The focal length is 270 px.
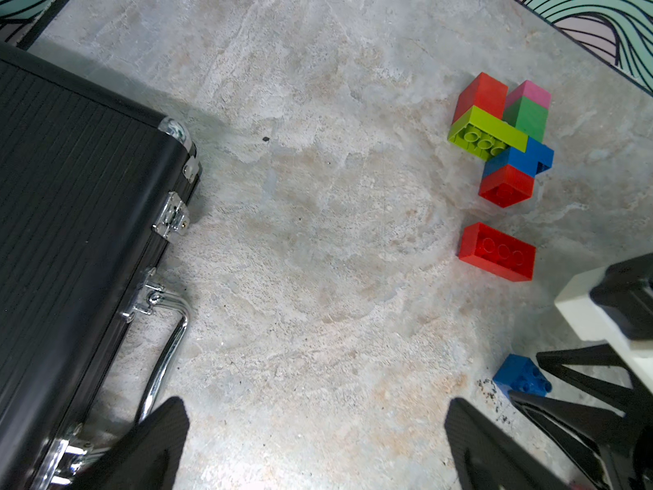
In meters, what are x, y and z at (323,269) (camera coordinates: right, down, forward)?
(-0.004, 0.021, 0.243)

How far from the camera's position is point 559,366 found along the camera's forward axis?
24.2 centimetres

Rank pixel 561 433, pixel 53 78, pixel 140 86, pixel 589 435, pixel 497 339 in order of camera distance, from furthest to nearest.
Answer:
pixel 497 339 > pixel 140 86 > pixel 561 433 > pixel 589 435 > pixel 53 78

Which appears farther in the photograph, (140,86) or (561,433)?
(140,86)

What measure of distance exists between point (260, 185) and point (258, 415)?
0.578ft

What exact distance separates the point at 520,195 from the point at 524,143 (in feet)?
0.16

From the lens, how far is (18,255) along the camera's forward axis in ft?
0.45

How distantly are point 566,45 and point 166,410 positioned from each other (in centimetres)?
54.3

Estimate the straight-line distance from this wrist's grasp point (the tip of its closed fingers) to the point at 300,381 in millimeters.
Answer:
138

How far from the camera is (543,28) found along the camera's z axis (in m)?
0.37

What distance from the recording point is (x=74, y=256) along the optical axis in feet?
0.47

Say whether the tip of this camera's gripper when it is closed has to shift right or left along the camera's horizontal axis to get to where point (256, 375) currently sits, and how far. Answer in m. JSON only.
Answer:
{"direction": "left", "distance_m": 0.052}

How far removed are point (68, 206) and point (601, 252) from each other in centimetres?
48.7

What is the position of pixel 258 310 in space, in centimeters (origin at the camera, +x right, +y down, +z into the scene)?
(-5.7, 5.0, 22.3)

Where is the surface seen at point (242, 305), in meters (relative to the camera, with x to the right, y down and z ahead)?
(-0.069, 0.047, 0.221)

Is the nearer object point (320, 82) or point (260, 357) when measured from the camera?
point (260, 357)

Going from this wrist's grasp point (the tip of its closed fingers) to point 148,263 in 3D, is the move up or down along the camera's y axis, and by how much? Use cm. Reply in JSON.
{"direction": "up", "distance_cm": 4.1}

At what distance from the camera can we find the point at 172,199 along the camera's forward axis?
17.4 centimetres

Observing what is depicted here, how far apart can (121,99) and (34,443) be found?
0.18 metres

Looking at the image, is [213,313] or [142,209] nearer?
[142,209]

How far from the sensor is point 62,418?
0.14 metres

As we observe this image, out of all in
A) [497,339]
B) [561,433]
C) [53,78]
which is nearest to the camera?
[53,78]

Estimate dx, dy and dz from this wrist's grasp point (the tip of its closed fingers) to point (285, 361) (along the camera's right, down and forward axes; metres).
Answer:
(-0.030, 0.037, 0.127)

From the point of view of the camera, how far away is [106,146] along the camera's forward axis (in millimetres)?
157

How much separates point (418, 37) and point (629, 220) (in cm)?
31.9

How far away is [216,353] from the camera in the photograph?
0.21 metres

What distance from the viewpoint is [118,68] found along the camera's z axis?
233mm
